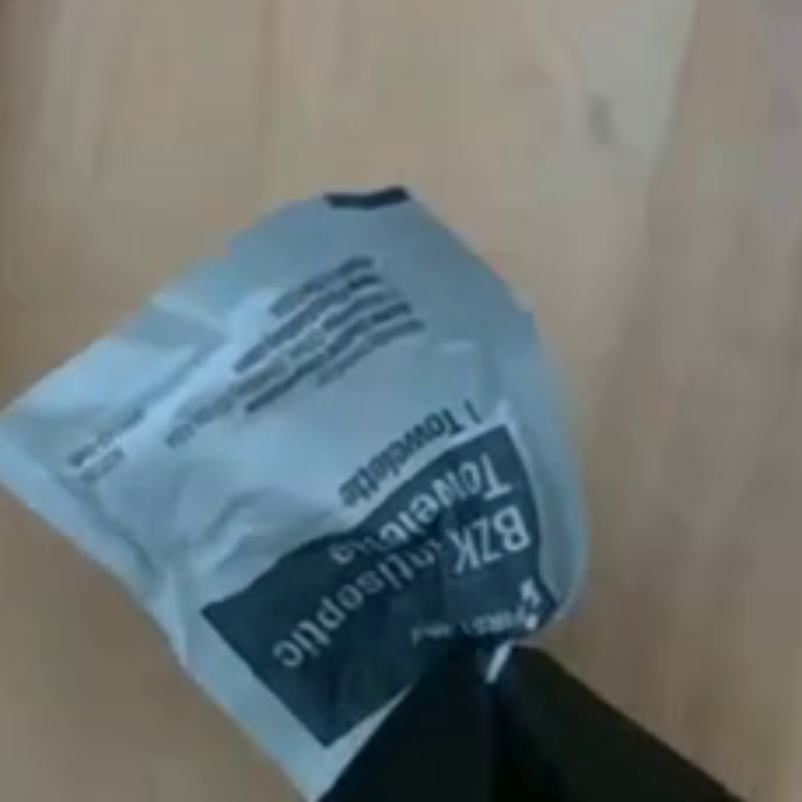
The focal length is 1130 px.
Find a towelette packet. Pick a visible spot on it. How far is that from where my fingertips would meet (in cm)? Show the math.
Where the fingertips would meet: at (478, 694), depth ≈ 10.9 cm
Towelette packet: at (292, 492), depth ≈ 10.6 cm
Forward = object depth - fingertip depth = 10.6 - 10.9 = -0.3 cm
Right of the fingertips ≈ -1.8 cm
Down from the fingertips ≈ -1.9 cm
Distance = sqrt(forward^2 + right^2 + down^2) = sqrt((-0.3)^2 + (-1.8)^2 + (-1.9)^2) = 2.6 cm
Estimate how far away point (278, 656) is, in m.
0.11
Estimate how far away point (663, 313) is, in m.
0.11
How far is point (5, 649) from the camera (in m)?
0.11
